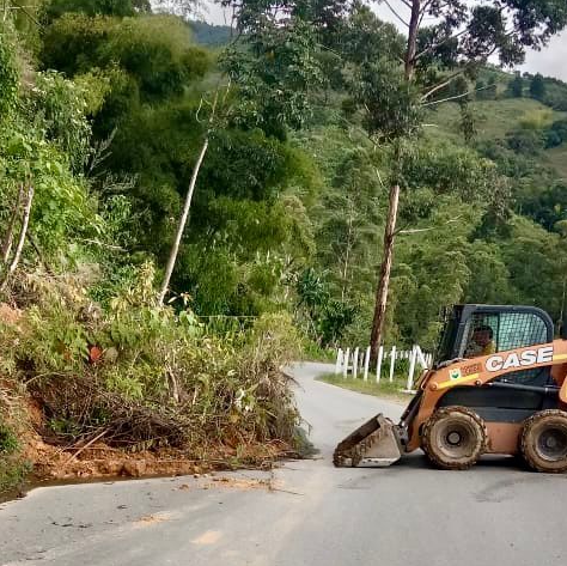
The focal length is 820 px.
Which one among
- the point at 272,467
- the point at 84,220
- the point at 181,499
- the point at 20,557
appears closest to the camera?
the point at 20,557

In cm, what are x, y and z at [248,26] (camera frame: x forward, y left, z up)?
(2081, 89, 638)

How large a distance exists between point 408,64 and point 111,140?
12.6 meters

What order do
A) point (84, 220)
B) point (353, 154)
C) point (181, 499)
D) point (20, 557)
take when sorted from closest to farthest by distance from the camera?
point (20, 557) < point (181, 499) < point (84, 220) < point (353, 154)

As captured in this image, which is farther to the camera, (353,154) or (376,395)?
(353,154)

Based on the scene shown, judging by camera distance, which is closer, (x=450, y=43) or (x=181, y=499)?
(x=181, y=499)

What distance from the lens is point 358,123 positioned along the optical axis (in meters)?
26.9

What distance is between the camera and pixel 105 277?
46.1ft

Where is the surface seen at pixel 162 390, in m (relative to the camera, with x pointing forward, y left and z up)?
(10.43, 1.56, -1.38)

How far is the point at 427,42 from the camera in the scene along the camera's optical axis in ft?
92.8

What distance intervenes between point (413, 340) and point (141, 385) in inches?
2003

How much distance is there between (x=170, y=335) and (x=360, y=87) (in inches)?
619

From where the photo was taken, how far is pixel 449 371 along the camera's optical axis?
38.3 ft

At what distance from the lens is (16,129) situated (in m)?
14.4

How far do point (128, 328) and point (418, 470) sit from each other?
175 inches

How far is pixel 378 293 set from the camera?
99.2 feet

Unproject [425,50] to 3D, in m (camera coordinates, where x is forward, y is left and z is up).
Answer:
(28.21, -4.79, 7.82)

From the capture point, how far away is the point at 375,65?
24.8 m

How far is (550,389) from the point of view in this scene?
11.6m

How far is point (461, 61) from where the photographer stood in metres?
28.6

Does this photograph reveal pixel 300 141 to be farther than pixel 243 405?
Yes

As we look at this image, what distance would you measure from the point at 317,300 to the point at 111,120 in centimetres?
3158

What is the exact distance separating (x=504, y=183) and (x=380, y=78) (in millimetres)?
5217
